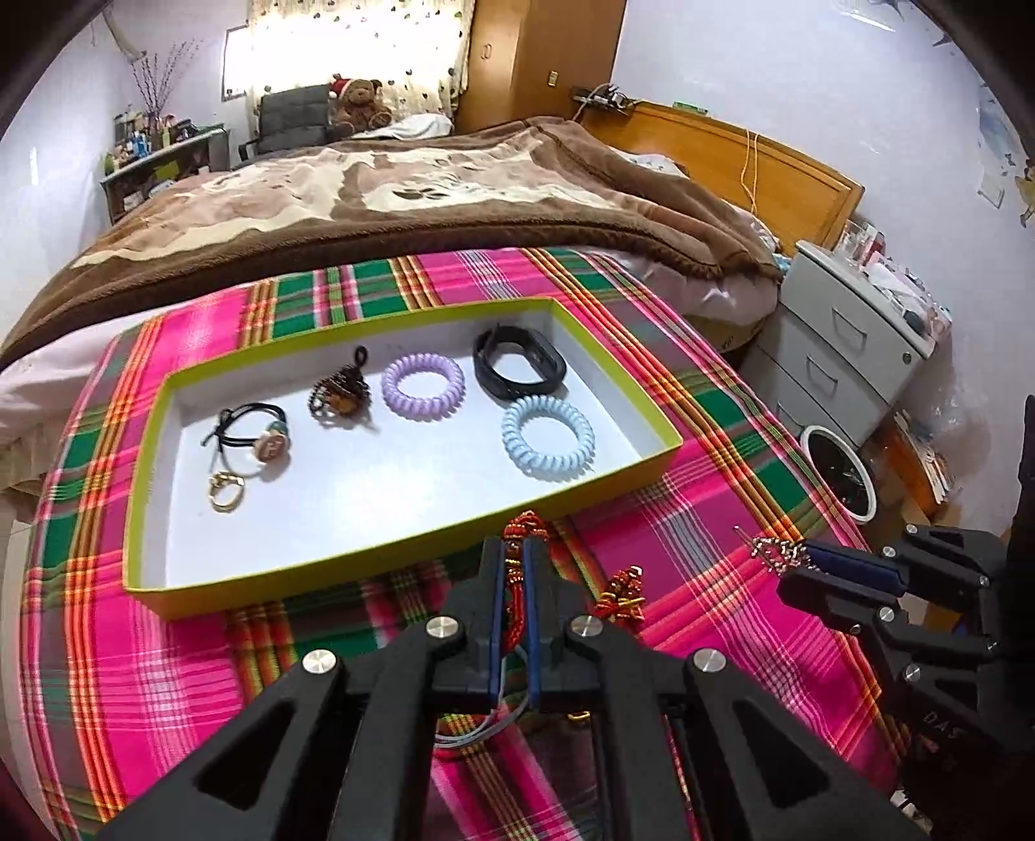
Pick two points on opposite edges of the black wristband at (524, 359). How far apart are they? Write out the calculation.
True size ≈ 5.6 cm
Endpoints: (474, 368), (559, 353)
Size in the image = √((559 - 474)² + (368 - 353)²) = 86 px
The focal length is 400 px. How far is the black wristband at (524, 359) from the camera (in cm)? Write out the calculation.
Distance from the camera = focal length · true size / size in the image = 400 · 5.6 / 86 = 26.0 cm
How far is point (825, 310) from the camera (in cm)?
63.9
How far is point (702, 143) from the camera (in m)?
1.058
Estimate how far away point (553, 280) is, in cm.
35.9
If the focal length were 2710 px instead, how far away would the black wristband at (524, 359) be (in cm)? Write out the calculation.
Distance from the camera = focal length · true size / size in the image = 2710 · 5.6 / 86 = 176.5 cm
